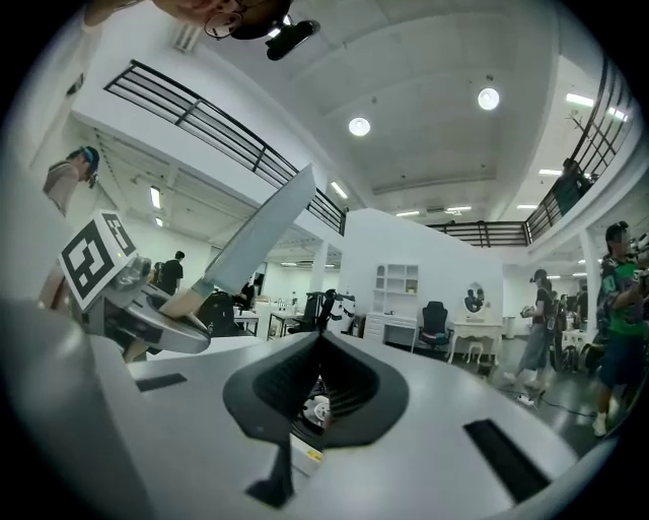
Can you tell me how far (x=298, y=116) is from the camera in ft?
11.014

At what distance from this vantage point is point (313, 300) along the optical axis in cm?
301.0

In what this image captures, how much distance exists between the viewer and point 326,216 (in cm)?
435.9

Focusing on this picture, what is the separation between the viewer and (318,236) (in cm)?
383.7

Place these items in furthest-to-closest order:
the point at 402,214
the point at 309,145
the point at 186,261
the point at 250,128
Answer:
1. the point at 402,214
2. the point at 186,261
3. the point at 309,145
4. the point at 250,128

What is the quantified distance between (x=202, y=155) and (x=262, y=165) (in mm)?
1237

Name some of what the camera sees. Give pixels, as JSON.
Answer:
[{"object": "pan", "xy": [259, 239]}]

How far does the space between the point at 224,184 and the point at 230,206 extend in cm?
103.6

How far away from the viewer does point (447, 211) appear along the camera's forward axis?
6.153m

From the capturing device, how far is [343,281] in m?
4.085

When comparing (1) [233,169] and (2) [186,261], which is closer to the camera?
(1) [233,169]

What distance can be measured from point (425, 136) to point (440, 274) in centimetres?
442.9

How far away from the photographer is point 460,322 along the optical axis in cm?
223.8

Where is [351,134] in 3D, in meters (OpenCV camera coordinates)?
(0.918, -4.184, 4.313)

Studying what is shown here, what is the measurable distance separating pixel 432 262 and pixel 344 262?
2237 mm

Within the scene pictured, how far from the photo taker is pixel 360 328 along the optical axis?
3156 mm

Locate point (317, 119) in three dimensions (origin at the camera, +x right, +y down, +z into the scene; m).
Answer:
(-0.198, -4.335, 3.805)
